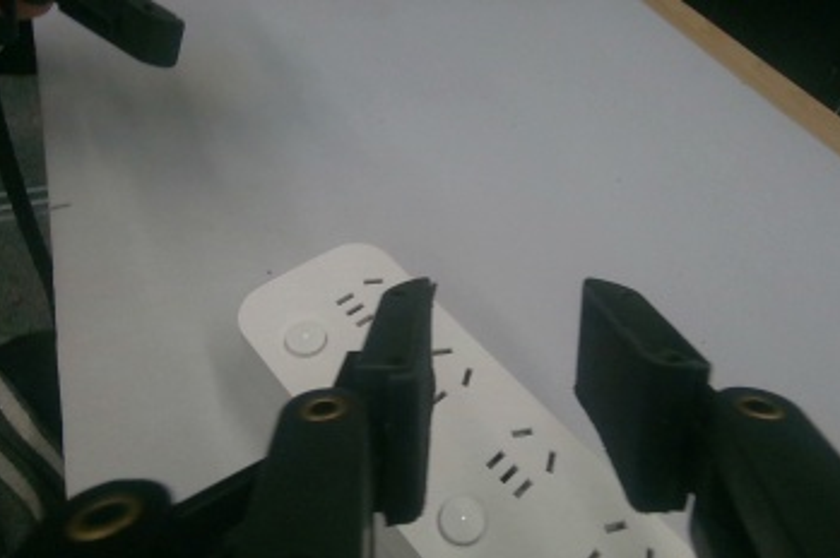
Can the hand, opened 3cm, get around the round button at (463,513)?
Options: Yes | No

Yes

